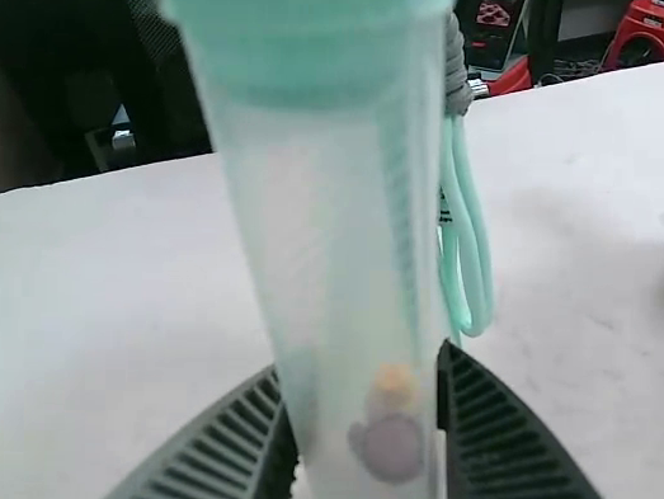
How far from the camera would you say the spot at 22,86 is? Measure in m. The spot at 22,86 sits about 1.204m away.
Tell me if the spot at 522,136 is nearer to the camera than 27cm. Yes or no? no
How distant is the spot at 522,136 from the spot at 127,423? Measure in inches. Around 12.7in, point to point.
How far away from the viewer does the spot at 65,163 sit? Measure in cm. I'd estimate 135.6cm.
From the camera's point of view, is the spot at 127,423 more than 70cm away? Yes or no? no
